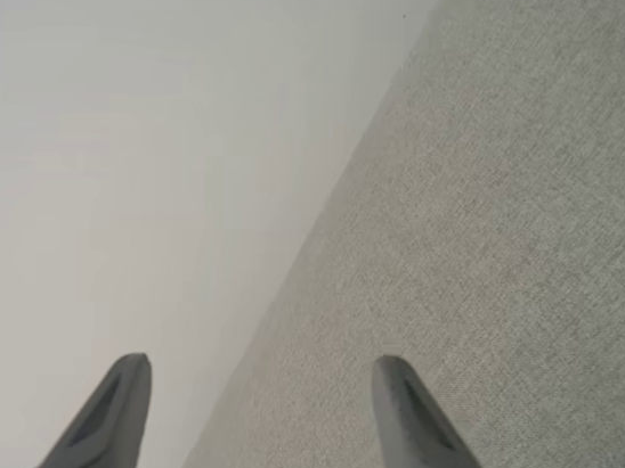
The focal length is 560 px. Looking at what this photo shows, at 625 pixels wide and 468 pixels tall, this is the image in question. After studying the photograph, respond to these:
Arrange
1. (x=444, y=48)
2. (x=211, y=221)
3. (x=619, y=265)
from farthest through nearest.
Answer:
(x=211, y=221) > (x=444, y=48) > (x=619, y=265)

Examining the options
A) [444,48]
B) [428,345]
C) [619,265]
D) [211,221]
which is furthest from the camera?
[211,221]

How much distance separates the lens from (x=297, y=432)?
1.003 feet

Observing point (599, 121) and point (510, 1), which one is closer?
point (599, 121)

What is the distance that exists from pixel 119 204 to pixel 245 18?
232 mm

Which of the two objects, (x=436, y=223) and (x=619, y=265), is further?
(x=436, y=223)

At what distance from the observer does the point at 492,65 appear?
0.877 ft

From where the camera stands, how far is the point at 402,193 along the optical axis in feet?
0.971

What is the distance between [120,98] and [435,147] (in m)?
0.376

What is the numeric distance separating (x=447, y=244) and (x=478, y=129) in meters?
0.053

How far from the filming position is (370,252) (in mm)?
304

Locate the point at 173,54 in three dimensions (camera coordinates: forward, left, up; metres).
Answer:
(0.543, 0.133, 0.172)

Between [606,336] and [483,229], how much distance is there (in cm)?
7.1

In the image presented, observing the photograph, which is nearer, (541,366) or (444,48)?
(541,366)

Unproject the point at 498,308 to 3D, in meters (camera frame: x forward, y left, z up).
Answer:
(0.203, -0.064, -0.026)

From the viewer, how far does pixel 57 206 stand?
588 millimetres

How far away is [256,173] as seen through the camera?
24.10 inches

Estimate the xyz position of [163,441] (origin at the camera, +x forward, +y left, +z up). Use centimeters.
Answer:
(77.1, 21.1, -29.6)

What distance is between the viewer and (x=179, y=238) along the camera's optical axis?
632mm

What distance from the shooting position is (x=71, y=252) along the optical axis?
61.5cm

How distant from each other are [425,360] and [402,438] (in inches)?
5.48

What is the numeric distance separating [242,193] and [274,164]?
4.7 centimetres

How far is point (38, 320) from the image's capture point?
64.5 cm
